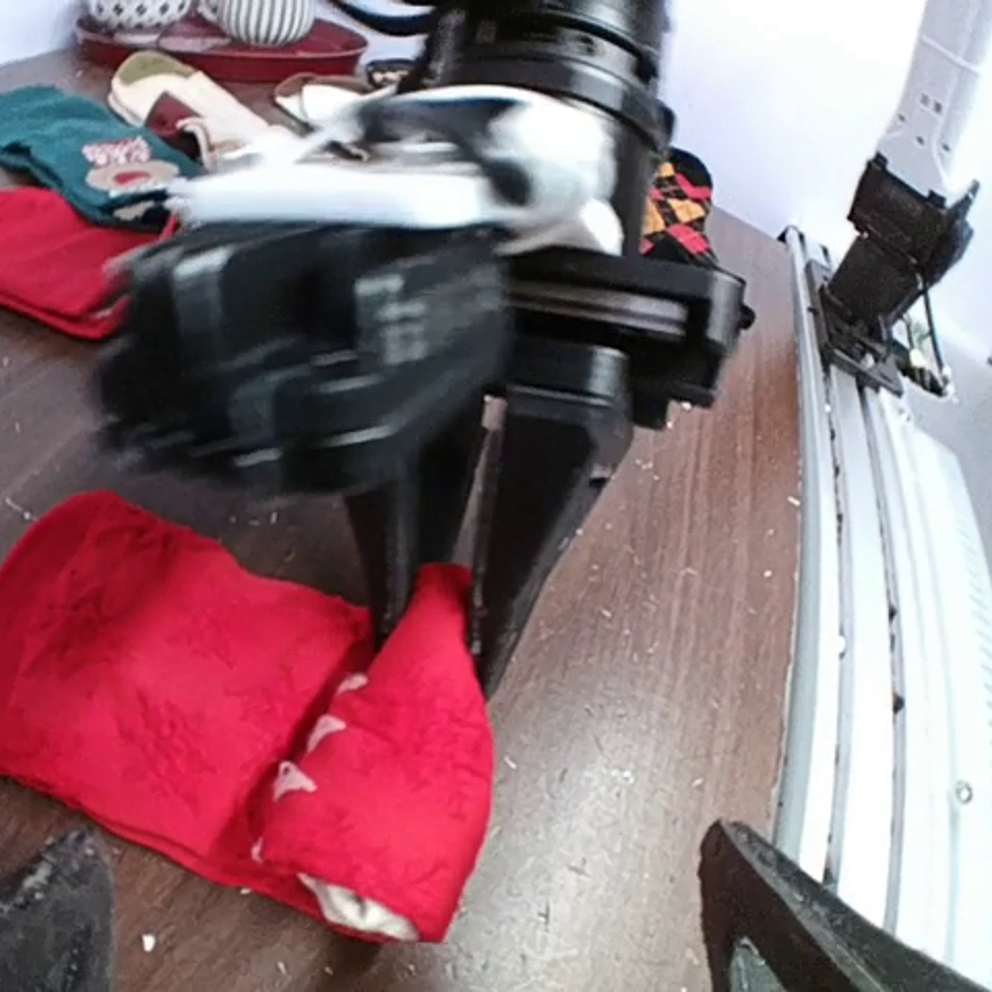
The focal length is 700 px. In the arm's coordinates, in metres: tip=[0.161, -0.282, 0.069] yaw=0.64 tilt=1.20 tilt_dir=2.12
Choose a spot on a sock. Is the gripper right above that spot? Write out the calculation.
Sock: pixel (205, 703)
Where the gripper would land: (378, 901)
Offset right in the image ≈ -0.039 m
Offset up in the image ≈ 0.049 m
Image right, in the arm's axes = (cos(yaw), sin(yaw)) = (cos(0.64), sin(0.64)) = (0.802, 0.597)
Image up, in the arm's axes = (-sin(yaw), cos(yaw)) = (-0.597, 0.802)
Move = offset right · image right + offset up · image up = -0.039 · (0.802, 0.597) + 0.049 · (-0.597, 0.802) = (-0.061, 0.016) m
New position = tip + move = (0.161, -0.282) + (-0.061, 0.016) = (0.100, -0.266) m
Distance to move = √((-0.061)² + 0.016²) = 0.063 m
Lined up (within 0.02 m)? 0.063 ≥ 0.02, so no
